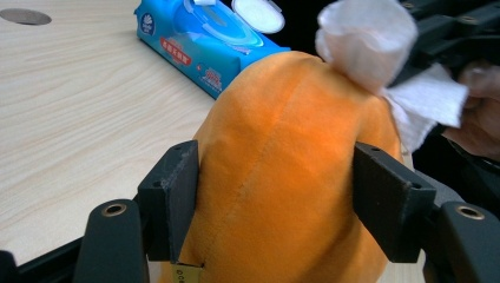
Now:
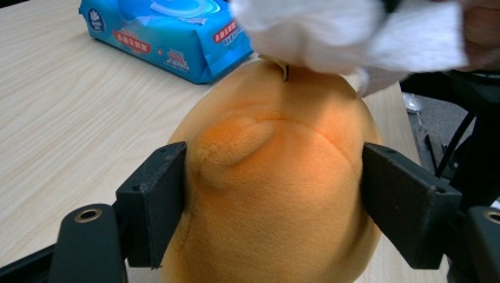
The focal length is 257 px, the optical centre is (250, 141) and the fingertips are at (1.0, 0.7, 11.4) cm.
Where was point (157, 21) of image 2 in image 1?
[205, 40]
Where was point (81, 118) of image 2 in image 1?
[109, 108]
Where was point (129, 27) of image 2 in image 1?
[177, 38]
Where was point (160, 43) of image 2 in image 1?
[202, 60]
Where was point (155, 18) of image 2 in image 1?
[204, 37]
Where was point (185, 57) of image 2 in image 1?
[221, 78]
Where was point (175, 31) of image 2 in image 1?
[219, 53]
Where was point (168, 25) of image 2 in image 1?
[214, 46]
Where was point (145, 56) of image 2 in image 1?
[183, 67]
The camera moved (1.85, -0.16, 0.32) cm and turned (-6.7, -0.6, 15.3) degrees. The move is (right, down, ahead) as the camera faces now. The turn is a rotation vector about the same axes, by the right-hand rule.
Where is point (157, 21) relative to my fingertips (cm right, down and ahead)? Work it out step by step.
Match in image 1: (205, 40)
Lens distortion: small
Corrected for the turn = (205, 40) rotated by (6.7, 0.6, -15.3) degrees = (175, 20)
Disparity in x = 175 - 157 = 18 px
Pixels from centre = 175 - 250 = -75 px
Depth = (focal length · move right - pixels from centre · move ahead) / disparity = (257 · 1.85 - (-75) · 0.32) / 18 = (475.45 - (-24)) / 18 = 499.45 / 18 = 27.7 cm
Right of the camera ≈ -10.1 cm
Down from the camera ≈ -13.1 cm
From the fingertips = (right, down, depth) - fingertips = (-10.1, -13.1, 27.7) - (1.0, 0.7, 11.4) = (-11.1, -13.8, 16.3) cm
Between the fingers? no
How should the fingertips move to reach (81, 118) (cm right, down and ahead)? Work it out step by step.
Match in image 1: (109, 108)
Lens distortion: small
Corrected for the turn = (109, 108) rotated by (6.7, 0.6, -15.3) degrees = (103, 116)
Disparity in x = 103 - 81 = 22 px
Pixels from centre = 103 - 250 = -147 px
Depth = (focal length · move right - pixels from centre · move ahead) / disparity = (257 · 1.85 - (-147) · 0.32) / 22 = (475.45 - (-47.04)) / 22 = 522.49 / 22 = 23.7 cm
Right of the camera = (x - centre x) · depth / focal length = (81 - 250) · 23.7 / 257 = -15.6 cm
Down from the camera = (y - centre y) · depth / focal length = (118 - 141) · 23.7 / 257 = -2.1 cm
From the fingertips = (right, down, depth) - fingertips = (-15.6, -2.1, 23.7) - (1.0, 0.7, 11.4) = (-16.6, -2.8, 12.3) cm
Between the fingers? no
